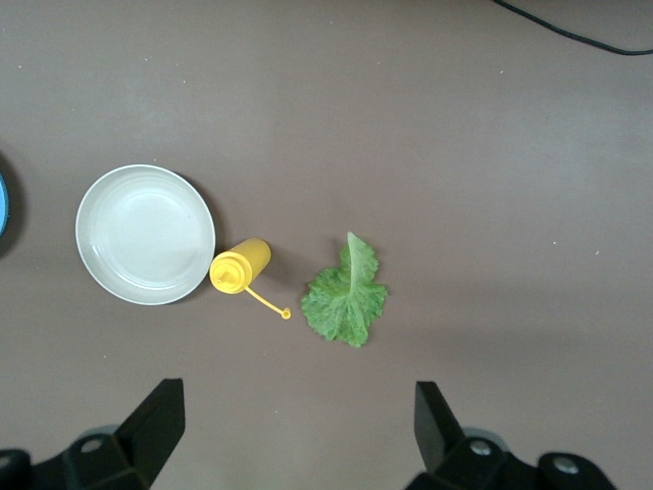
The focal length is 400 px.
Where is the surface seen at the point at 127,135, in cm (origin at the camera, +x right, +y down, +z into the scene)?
(-28.6, -15.8, 55.4)

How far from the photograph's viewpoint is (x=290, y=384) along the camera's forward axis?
606 mm

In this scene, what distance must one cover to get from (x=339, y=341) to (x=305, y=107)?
34.1 centimetres

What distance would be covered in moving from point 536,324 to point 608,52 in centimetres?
38.3

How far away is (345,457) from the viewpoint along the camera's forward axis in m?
0.623

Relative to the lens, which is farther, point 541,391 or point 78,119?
point 541,391

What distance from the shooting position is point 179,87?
54.2 centimetres

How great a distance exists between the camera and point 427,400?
131 mm

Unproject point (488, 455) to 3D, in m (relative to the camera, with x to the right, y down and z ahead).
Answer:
(0.041, 0.053, 0.100)

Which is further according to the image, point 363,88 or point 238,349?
point 238,349

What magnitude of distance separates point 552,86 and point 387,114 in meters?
0.225

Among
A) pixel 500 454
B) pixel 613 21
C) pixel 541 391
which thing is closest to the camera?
pixel 500 454

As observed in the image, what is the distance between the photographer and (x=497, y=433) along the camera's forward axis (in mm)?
608

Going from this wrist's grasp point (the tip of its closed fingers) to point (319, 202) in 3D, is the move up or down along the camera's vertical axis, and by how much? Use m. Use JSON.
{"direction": "up", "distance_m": 0.122}

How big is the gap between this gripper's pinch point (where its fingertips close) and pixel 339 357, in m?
0.448

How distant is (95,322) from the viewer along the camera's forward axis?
0.599 metres

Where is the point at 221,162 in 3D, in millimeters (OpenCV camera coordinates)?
(-151, -118, 557)

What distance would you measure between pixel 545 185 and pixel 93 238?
0.647 m

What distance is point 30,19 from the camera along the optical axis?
1.750 ft

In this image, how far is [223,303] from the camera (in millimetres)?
589

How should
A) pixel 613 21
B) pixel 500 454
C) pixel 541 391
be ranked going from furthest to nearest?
pixel 541 391 > pixel 613 21 > pixel 500 454

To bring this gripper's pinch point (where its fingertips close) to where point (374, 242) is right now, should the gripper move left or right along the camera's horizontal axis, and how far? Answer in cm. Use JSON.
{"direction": "right", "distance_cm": 7.7}

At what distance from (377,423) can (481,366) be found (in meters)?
0.181

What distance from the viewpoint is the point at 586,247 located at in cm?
56.0

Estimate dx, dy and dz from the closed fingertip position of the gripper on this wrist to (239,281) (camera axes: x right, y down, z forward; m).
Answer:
(-0.085, -0.023, 0.259)

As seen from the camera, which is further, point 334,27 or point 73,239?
point 73,239

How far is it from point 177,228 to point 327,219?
8.52 inches
